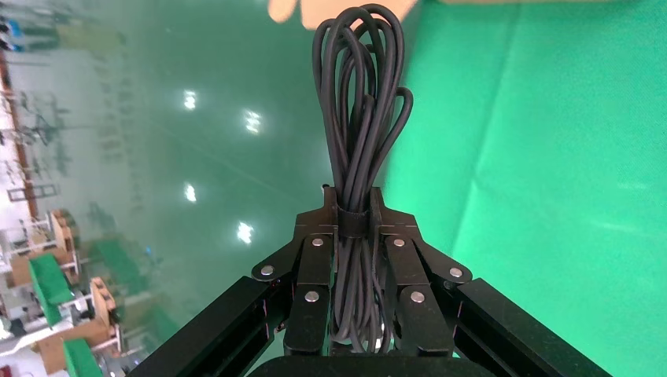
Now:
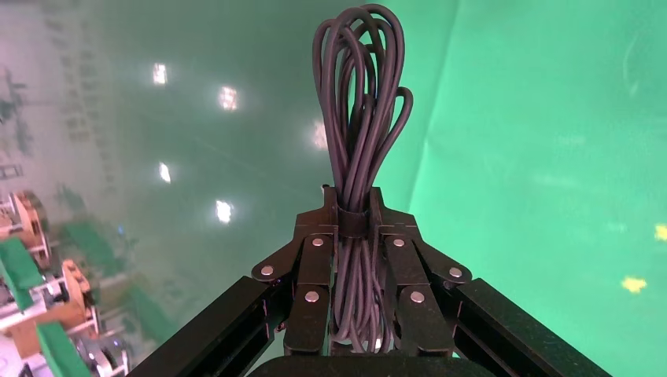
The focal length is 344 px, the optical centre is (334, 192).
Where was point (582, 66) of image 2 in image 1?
[643, 109]
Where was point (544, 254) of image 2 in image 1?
[604, 296]
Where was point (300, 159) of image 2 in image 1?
hidden
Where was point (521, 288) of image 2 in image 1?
[578, 330]
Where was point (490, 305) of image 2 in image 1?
on the gripper
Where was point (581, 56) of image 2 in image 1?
[642, 99]
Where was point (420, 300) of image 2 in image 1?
on the gripper
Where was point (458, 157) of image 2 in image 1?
[509, 195]
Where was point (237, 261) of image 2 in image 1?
hidden
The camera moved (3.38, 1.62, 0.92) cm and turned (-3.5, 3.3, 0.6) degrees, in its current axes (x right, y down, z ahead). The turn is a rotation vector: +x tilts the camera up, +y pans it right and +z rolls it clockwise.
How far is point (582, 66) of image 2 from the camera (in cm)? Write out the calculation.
Match in image 1: (643, 109)
Lens distortion: small
With the camera's turn undone = (643, 109) rotated by (3.5, -3.3, -0.6) degrees = (613, 88)
Disparity in x = 613 - 582 = 31 px
Pixels from centre = 613 - 334 = 279 px
Depth = (focal length * move right - pixels from centre * move ahead) / disparity = (344 * 3.38 - 279 * 0.92) / 31 = (1162.72 - 256.68) / 31 = 906.04 / 31 = 29.2 cm
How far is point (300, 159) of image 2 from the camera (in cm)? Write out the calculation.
Match in image 1: hidden, so can't triangulate
Depth by eye: about 51.1 cm
